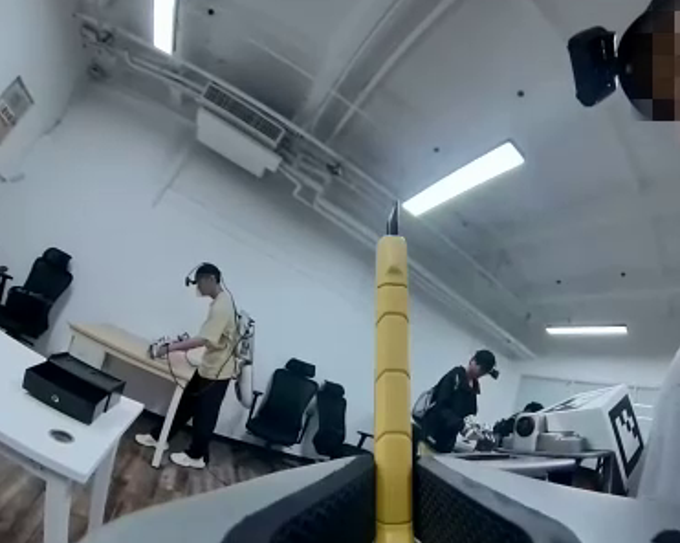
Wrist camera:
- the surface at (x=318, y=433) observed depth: 2.7 m.
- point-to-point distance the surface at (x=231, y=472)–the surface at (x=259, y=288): 1.9 m.
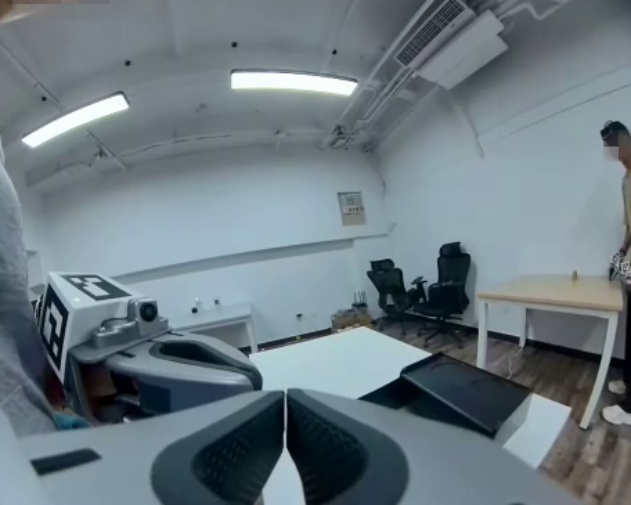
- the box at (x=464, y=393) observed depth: 0.3 m.
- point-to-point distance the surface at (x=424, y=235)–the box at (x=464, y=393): 2.9 m.
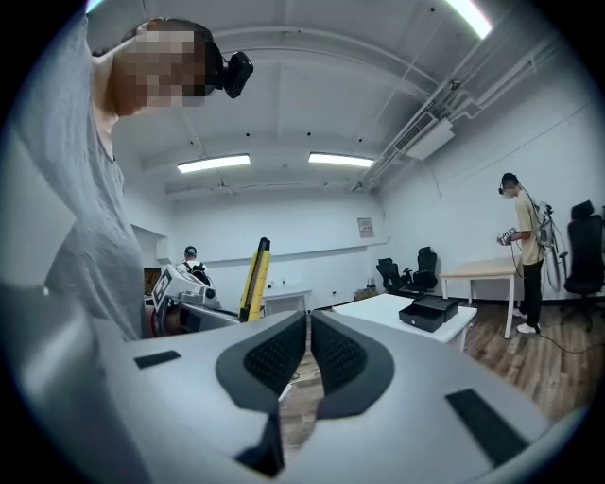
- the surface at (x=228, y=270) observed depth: 3.0 m.
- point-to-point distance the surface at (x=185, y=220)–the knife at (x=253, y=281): 4.0 m.
